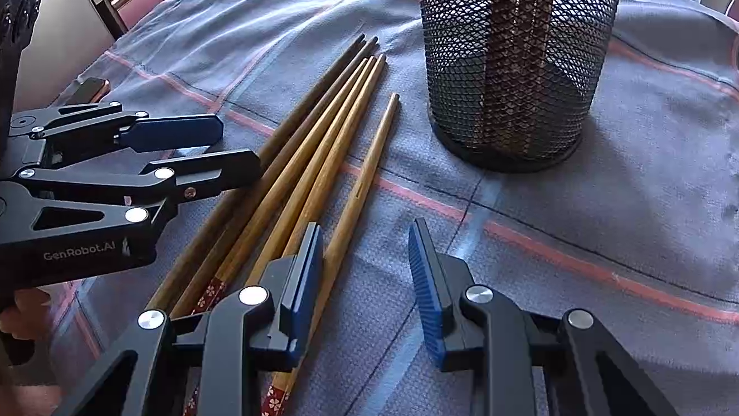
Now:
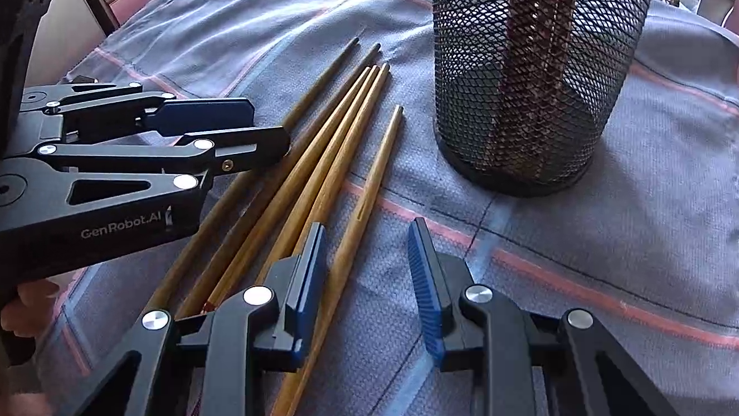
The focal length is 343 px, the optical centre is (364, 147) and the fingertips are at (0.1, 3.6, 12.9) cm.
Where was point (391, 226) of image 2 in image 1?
[387, 203]
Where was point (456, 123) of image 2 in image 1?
[448, 107]
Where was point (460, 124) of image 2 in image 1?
[452, 108]
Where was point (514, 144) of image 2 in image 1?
[500, 120]
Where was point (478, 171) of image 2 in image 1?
[469, 149]
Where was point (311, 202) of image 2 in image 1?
[310, 185]
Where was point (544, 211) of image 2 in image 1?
[533, 187]
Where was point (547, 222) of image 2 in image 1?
[536, 198]
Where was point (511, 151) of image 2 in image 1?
[497, 127]
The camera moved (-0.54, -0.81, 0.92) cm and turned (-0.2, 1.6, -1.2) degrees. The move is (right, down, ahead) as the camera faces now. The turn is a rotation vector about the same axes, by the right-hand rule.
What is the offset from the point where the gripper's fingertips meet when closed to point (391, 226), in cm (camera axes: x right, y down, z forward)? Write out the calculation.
In image 1: (387, 203)
Lens distortion: small
Without the rotation = (387, 203) rotated by (0.2, -1.6, 1.2) degrees = (376, 202)
Parallax in y = 202 − 226 = -24 px
Pixels from centre = 202 − 147 = 55 px
Depth = (focal length × move down − pixels from centre × move ahead) / parallax = (343 × (-0.81) − 55 × 0.92) / (-24) = (-277.83 − 50.6) / (-24) = -328.43 / (-24) = 13.7 cm
Right of the camera = (x − centre x) × depth / focal length = (391 − 364) × 13.7 / 343 = 1.1 cm
Down from the camera = (y − centre y) × depth / focal length = (226 − 147) × 13.7 / 343 = 3.2 cm
Offset = (right, down, depth) − fingertips = (1.1, 3.2, 13.7) − (0.1, 3.6, 12.9) = (1.0, -0.4, 0.8) cm
Between the fingers? maybe
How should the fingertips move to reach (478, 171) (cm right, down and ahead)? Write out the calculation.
In image 1: (469, 149)
Lens distortion: small
Without the rotation = (469, 149) rotated by (0.2, -1.6, 1.2) degrees = (459, 150)
Parallax in y = 150 − 171 = -21 px
Pixels from centre = 150 − 147 = 3 px
Depth = (focal length × move down − pixels from centre × move ahead) / parallax = (343 × (-0.81) − 3 × 0.92) / (-21) = (-277.83 − 2.76) / (-21) = -280.59 / (-21) = 13.4 cm
Right of the camera ≈ 4.7 cm
Down from the camera ≈ 1.0 cm
Offset = (right, down, depth) − fingertips = (4.7, 1.0, 13.4) − (0.1, 3.6, 12.9) = (4.6, -2.6, 0.5) cm
Between the fingers? no
